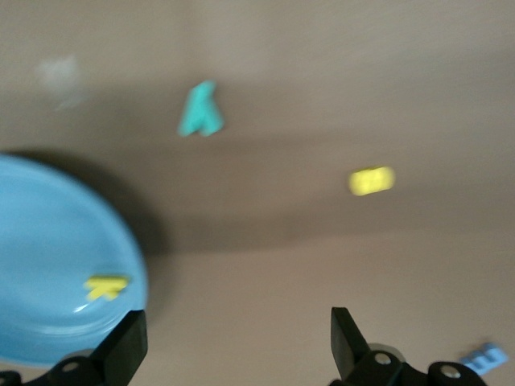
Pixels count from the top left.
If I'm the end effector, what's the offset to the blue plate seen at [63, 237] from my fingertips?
For the tool tip to get to the blue plate, move it 15.0 cm to the left, 2.1 cm up and 9.0 cm forward.

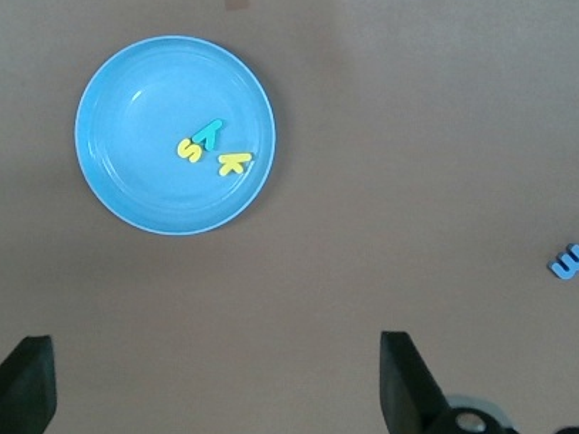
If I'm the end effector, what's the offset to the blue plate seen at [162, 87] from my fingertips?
For the tool tip to get to the blue plate seen at [162, 87], move it 8.3 cm to the left, 7.6 cm up and 39.8 cm forward.

